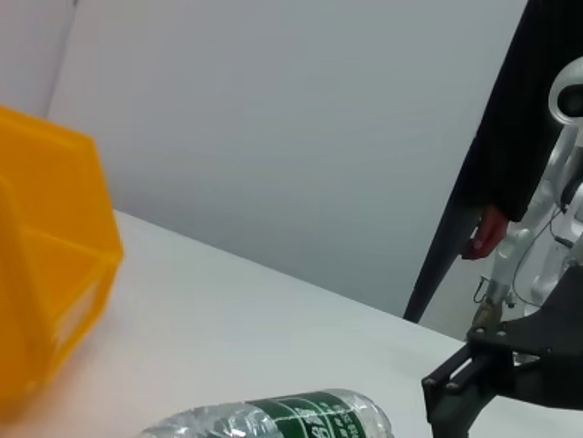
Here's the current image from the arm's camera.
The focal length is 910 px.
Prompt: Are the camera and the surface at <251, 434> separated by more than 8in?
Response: yes

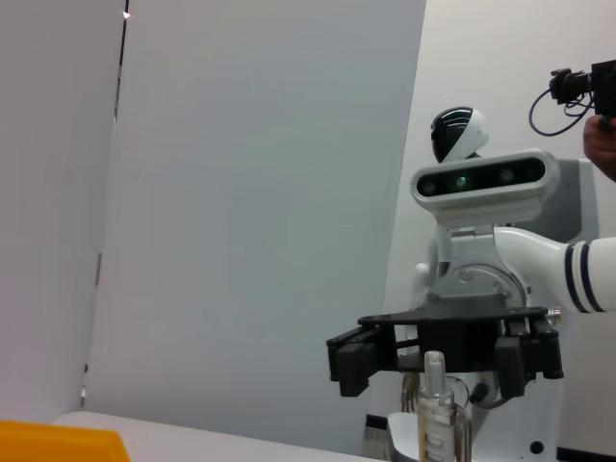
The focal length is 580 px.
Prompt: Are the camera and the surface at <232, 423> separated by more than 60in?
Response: no

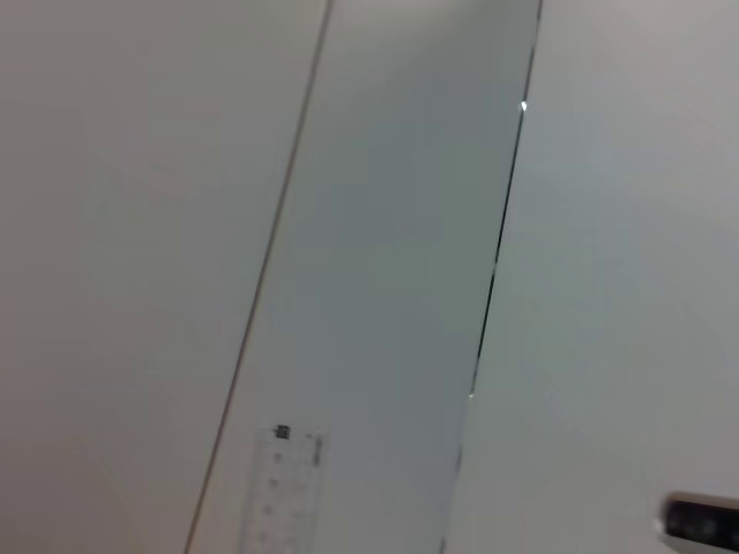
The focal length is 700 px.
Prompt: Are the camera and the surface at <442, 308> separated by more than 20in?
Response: yes

